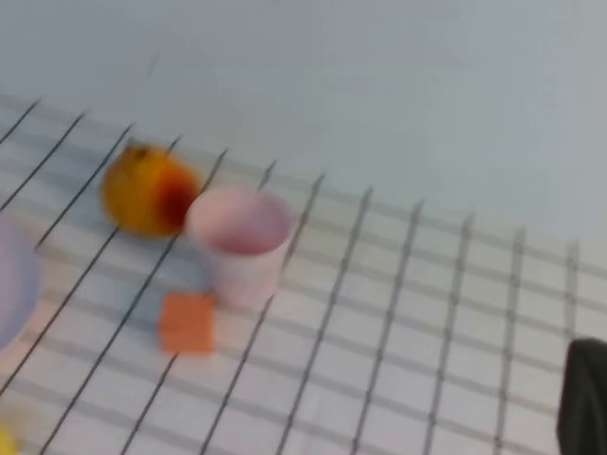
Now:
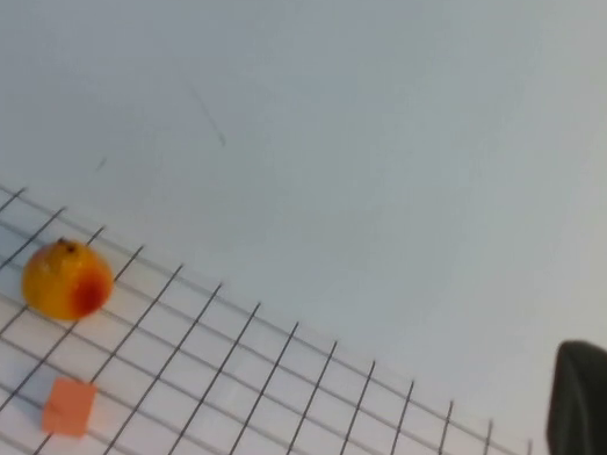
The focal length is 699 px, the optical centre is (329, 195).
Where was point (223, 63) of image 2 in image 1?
out of view
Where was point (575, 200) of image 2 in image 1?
out of view
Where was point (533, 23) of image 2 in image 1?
out of view
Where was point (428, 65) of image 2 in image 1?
out of view
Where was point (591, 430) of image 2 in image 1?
on the gripper
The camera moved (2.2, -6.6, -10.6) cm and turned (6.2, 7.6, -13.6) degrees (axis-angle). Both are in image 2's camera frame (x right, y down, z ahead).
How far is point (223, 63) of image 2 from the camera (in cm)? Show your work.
In image 1: out of view, so can't triangulate
Estimated depth ≈ 59.5 cm
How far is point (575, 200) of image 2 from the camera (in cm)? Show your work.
In image 1: out of view, so can't triangulate
Estimated depth ≈ 57.9 cm
